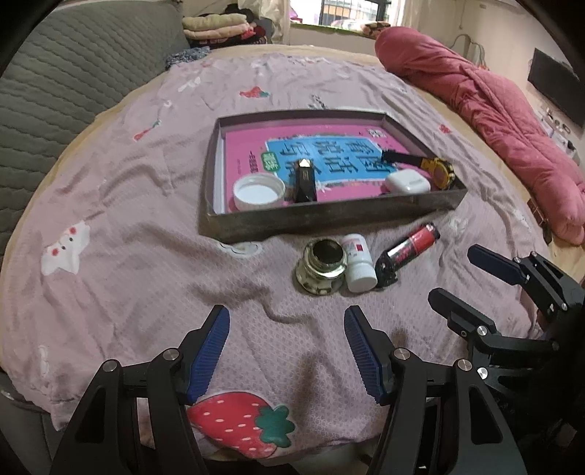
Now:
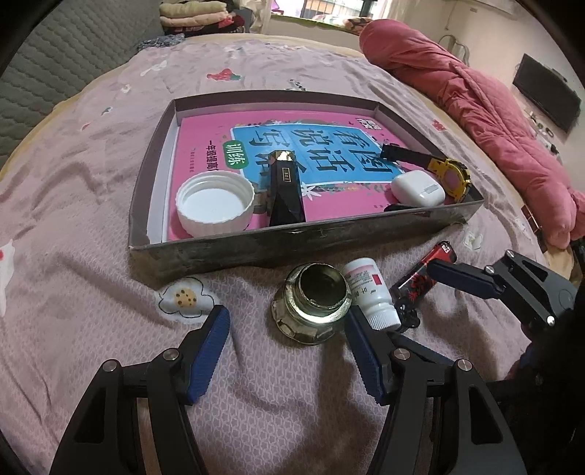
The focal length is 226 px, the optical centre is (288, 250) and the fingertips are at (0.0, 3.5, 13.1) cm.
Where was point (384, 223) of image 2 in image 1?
[377, 207]
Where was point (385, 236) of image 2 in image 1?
[377, 216]
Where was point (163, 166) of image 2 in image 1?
[218, 169]
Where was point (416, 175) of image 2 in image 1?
[405, 173]
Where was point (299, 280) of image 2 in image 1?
[312, 249]
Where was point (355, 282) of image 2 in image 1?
[346, 249]
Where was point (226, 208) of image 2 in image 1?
[266, 196]
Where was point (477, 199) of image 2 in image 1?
[461, 189]
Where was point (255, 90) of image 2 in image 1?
[283, 110]
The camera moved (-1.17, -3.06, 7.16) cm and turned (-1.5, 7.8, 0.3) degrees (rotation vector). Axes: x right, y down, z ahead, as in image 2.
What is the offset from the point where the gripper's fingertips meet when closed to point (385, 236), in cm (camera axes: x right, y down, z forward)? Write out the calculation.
In image 1: (377, 216)
Lens distortion: small
With the camera's turn undone = (377, 216) rotated by (1.5, -7.8, -0.3) degrees = (343, 211)
Shift in x = 343 − 385 = -42 px
Pixels from centre = 343 − 288 = 55 px
Depth = (focal length × move right − pixels from centre × move ahead) ÷ shift = (226 × (-1.17) − 55 × 7.16) ÷ (-42) = (-264.42 − 393.8) ÷ (-42) = -658.22 ÷ (-42) = 15.7 cm
Right of the camera ≈ 7.2 cm
Down from the camera ≈ -1.0 cm
Offset = (right, down, depth) − fingertips = (7.2, -1.0, 15.7) − (0.0, 3.5, 13.1) = (7.2, -4.5, 2.6) cm
Between the fingers? no
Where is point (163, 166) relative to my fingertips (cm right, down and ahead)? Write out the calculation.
In image 1: (218, 169)
Lens distortion: too large to triangulate
Depth ≈ 15.9 cm
Right of the camera ≈ -10.5 cm
Down from the camera ≈ -7.0 cm
Offset = (right, down, depth) − fingertips = (-10.5, -7.0, 15.9) − (0.0, 3.5, 13.1) = (-10.5, -10.5, 2.8) cm
Between the fingers? no
